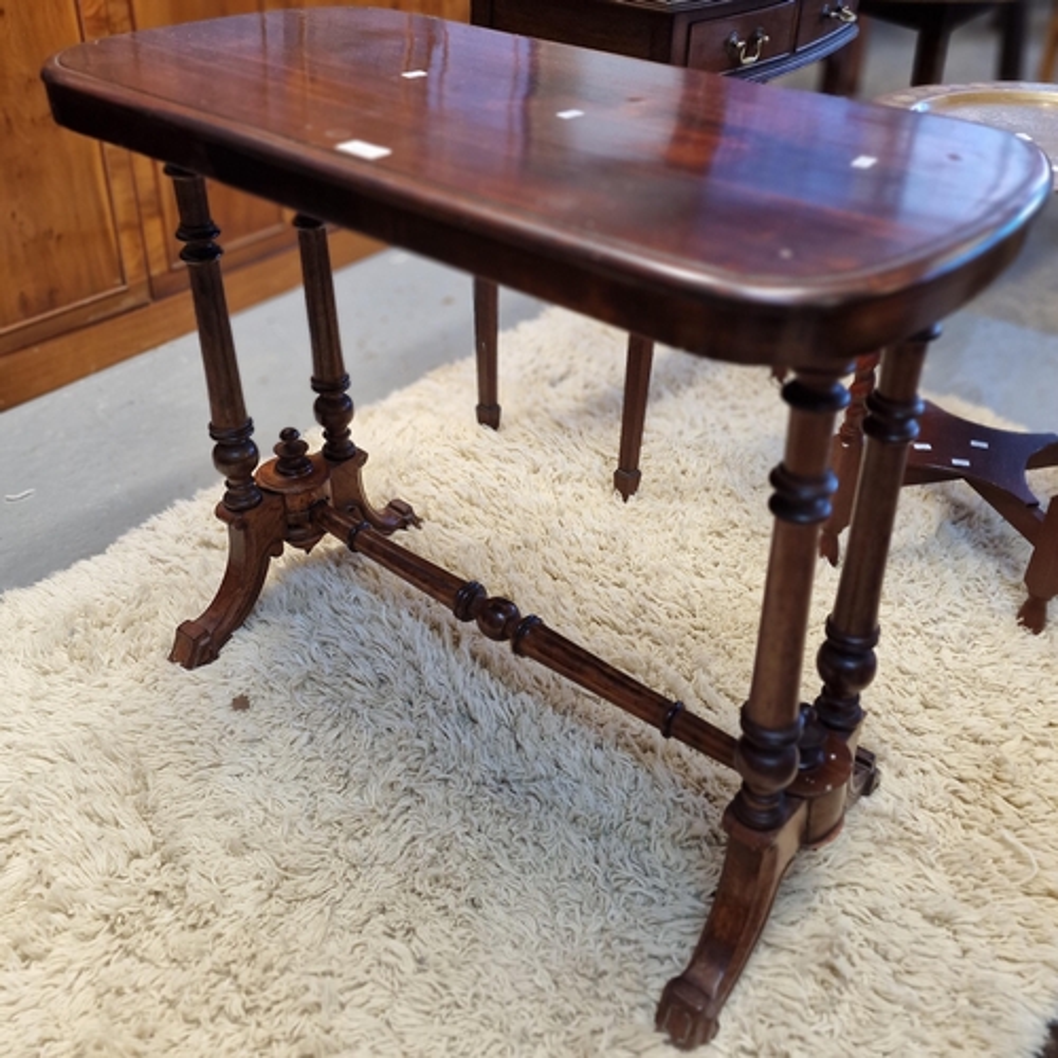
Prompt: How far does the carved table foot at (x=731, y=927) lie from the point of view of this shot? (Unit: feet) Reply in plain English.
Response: Around 5.3 ft.

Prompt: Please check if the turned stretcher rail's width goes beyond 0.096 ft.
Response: yes

